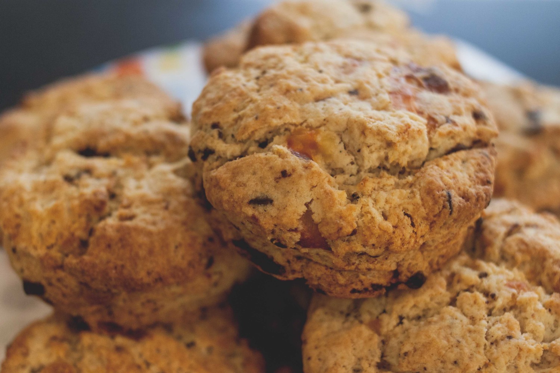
From the camera's point of view, which is nearer: point (65, 177) or the scone at (344, 163)? The scone at (344, 163)
Compare point (96, 317) with point (449, 181): which one is closer to the camera? Point (449, 181)
need distance point (68, 220) to the scone at (344, 163) 70 mm
Depth reading at point (68, 220)? 172 mm
